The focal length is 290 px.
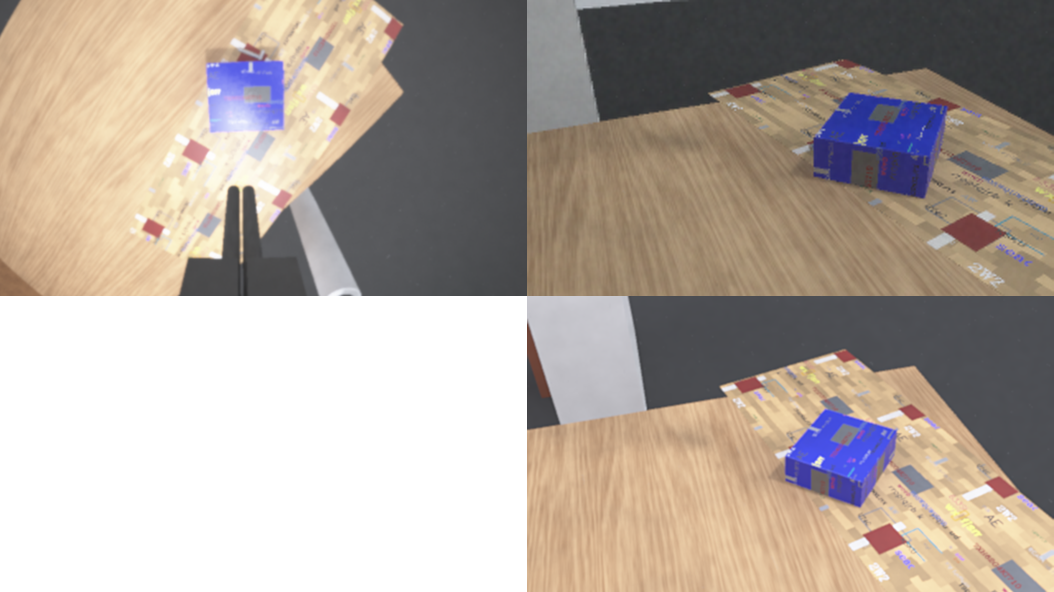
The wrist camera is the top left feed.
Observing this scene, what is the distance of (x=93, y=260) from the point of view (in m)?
0.525

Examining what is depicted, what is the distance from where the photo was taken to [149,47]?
415 millimetres

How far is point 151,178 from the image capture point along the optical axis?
1.573 feet

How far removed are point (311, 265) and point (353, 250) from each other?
3.210ft

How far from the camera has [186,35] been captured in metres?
0.415

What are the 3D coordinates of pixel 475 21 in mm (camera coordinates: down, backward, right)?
(-682, -1219, 1171)

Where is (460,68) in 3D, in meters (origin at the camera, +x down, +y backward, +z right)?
(-0.415, -1.293, 1.061)

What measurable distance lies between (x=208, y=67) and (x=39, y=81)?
32.2 centimetres

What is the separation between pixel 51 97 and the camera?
0.419 m

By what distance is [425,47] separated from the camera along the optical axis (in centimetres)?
124.8

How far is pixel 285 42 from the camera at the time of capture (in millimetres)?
431

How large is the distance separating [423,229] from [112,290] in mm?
1677

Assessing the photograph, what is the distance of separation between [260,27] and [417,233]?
1643 millimetres

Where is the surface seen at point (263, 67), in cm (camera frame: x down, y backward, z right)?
(-11.2, -40.1, 0.0)

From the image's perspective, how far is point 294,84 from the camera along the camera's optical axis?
0.452 metres

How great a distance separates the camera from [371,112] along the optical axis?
47.6 centimetres
